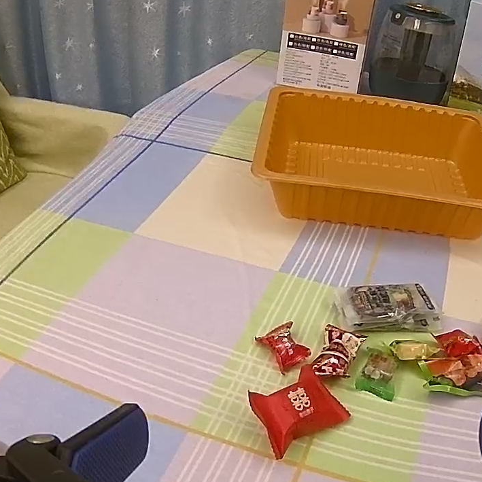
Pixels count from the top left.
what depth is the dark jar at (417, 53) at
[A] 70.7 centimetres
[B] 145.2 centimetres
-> [A] 70.7 centimetres
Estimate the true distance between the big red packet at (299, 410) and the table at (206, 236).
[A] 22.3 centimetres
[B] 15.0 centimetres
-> [A] 22.3 centimetres
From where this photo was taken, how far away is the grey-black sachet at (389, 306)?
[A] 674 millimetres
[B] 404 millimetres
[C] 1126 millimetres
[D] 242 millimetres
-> [B] 404 millimetres
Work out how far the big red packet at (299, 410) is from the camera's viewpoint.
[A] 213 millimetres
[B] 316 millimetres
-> [B] 316 millimetres
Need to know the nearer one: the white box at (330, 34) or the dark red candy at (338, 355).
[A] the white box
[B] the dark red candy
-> [B] the dark red candy
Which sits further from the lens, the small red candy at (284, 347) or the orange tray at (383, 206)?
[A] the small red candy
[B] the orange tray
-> [B] the orange tray
